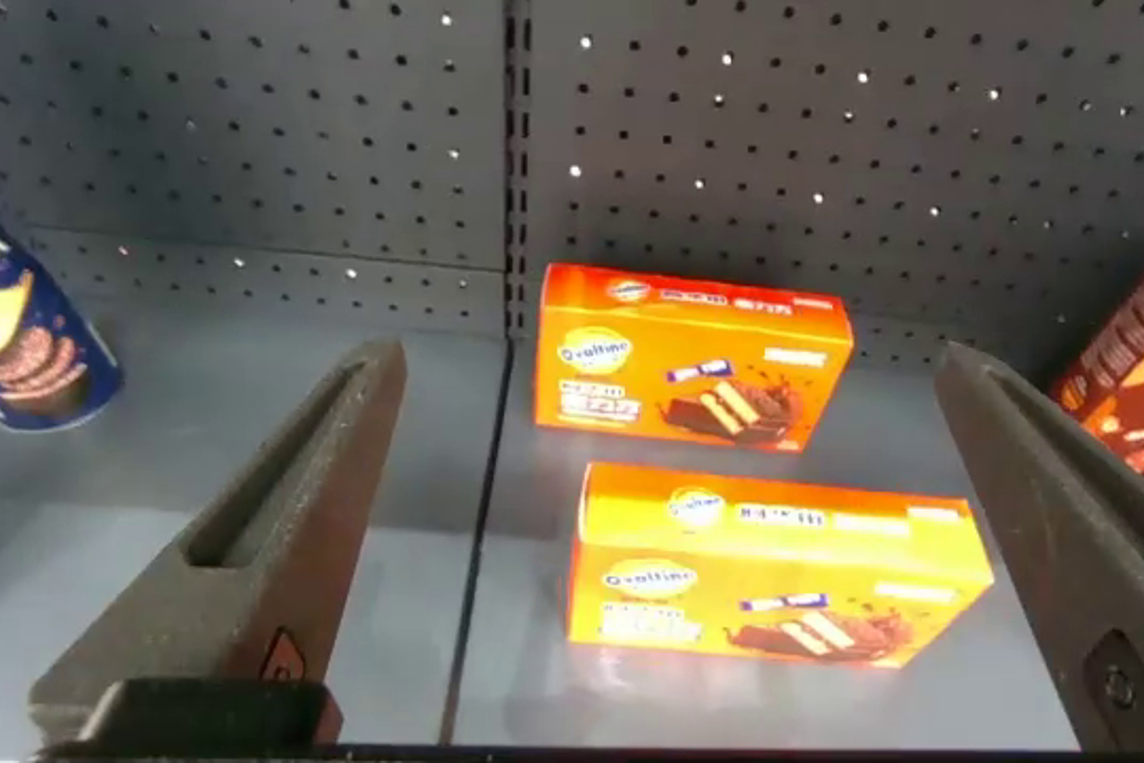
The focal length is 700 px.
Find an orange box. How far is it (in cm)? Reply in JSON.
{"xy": [729, 564], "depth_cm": 29.6}
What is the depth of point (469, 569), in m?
0.383
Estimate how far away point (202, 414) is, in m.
0.429
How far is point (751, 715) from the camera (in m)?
0.345
